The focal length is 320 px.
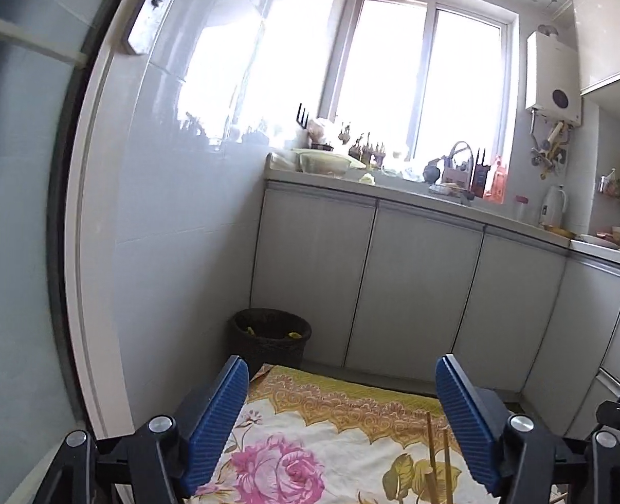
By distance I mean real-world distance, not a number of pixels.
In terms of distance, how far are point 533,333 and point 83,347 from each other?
4.558 feet

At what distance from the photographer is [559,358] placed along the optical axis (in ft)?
2.851

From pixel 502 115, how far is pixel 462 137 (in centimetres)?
30.2

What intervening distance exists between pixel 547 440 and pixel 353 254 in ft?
3.462

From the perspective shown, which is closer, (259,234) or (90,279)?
(90,279)

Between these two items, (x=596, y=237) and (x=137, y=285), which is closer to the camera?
(x=137, y=285)

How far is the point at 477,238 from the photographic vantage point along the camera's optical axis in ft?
3.350

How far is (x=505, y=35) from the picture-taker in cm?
141.7

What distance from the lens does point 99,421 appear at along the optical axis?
0.265 meters

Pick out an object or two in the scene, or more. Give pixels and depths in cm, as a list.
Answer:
- floral cloth (283, 479): 37.7 cm

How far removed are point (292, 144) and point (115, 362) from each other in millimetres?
1228

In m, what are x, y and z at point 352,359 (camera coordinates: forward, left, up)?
(1.161, -0.159, -0.410)

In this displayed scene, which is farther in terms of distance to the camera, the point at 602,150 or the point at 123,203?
the point at 602,150

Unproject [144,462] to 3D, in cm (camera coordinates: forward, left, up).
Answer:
(5.7, 4.2, -4.9)

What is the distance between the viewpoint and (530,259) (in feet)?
3.250

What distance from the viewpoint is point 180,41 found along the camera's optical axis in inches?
17.69

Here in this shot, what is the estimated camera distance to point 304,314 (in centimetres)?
116.6

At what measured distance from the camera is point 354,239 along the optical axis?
1098 mm
